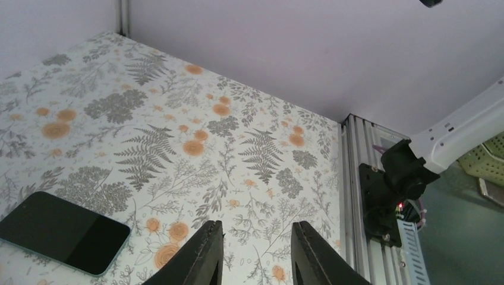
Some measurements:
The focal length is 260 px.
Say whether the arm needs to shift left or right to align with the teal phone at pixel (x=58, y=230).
left
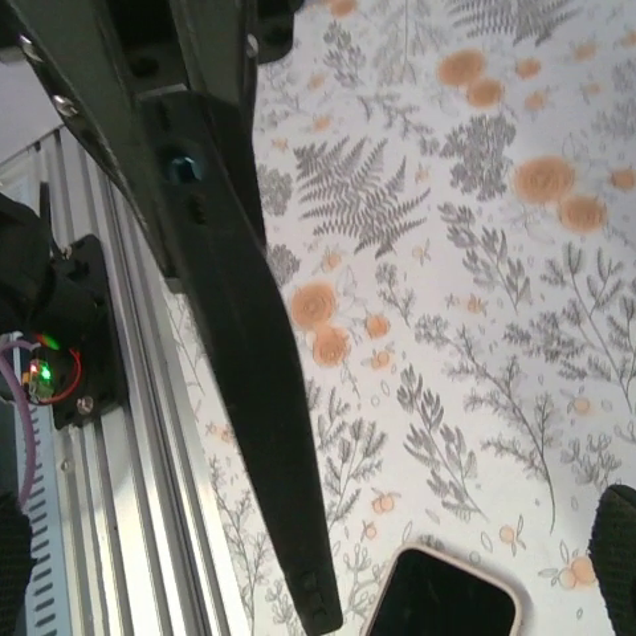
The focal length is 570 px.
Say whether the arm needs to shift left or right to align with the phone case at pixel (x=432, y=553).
right
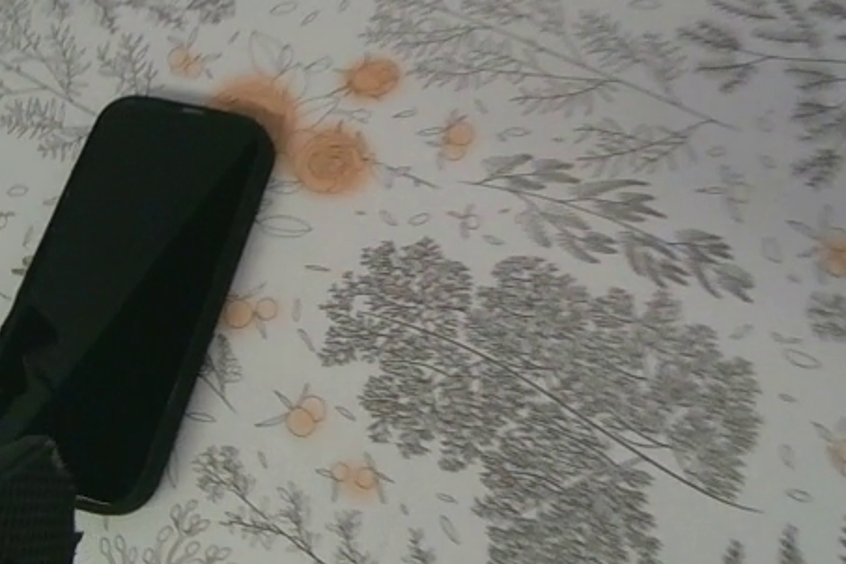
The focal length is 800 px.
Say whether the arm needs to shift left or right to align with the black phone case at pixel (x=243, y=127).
left
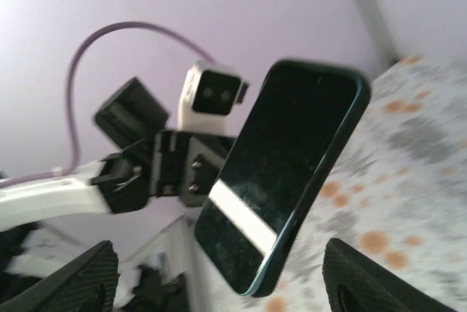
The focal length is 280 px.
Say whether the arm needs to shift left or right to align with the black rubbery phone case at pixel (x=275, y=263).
right
